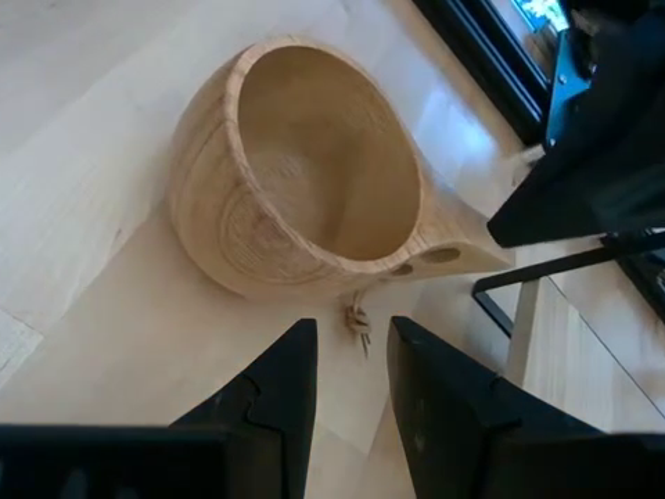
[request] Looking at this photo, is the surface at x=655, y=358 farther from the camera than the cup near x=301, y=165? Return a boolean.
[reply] true
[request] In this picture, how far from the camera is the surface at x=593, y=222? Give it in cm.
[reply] 17
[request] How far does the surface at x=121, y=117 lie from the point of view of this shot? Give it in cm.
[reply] 17
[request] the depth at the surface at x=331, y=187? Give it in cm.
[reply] 21
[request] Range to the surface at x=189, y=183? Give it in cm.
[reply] 14
